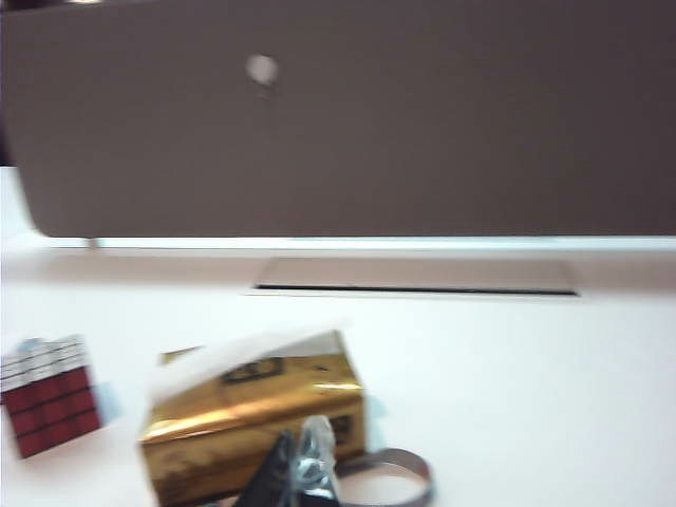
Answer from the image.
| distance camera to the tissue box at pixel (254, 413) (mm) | 288 |
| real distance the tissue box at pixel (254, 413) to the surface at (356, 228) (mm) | 407 |
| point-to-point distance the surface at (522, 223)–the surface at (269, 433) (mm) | 459 |
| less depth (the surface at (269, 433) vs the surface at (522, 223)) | surface at (269, 433) |
